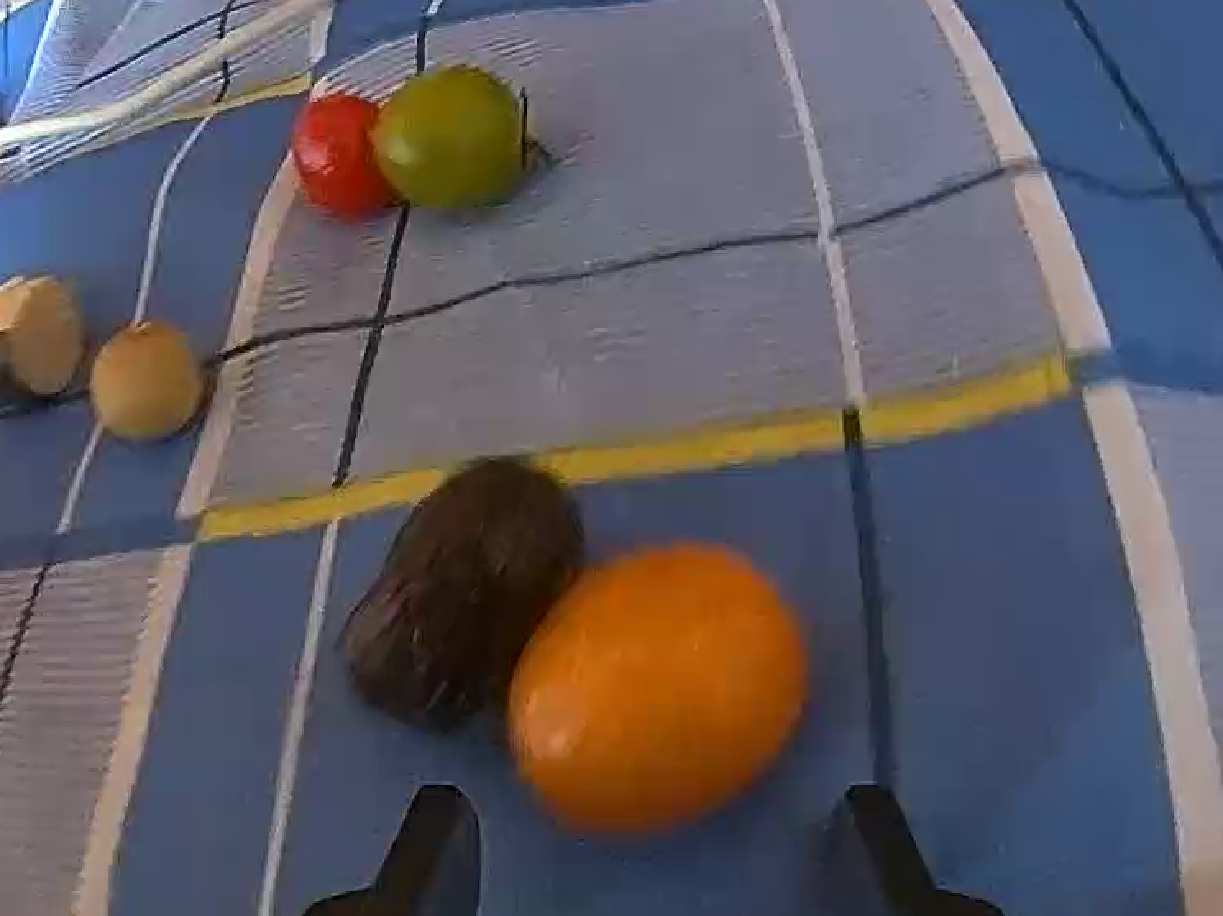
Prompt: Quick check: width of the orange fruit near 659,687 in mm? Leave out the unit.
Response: 38

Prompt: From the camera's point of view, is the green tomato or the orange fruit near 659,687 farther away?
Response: green tomato

